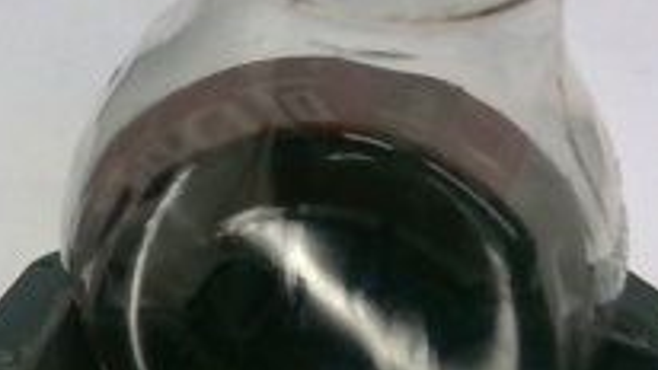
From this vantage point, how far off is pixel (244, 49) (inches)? Measured from the camera, pixel (244, 49) is 2.7 in away.
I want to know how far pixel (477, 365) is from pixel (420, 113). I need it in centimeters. Pixel (477, 365) and pixel (420, 113) sit about 2.5 cm from each other.
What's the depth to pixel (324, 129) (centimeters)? The depth of pixel (324, 129) is 6.7 cm.
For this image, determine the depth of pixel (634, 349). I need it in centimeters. Pixel (634, 349) lies at roughly 8.0 cm from the camera.
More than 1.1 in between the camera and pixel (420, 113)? yep
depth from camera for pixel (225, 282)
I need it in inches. Pixel (225, 282) appears at a camera distance of 2.6 in.
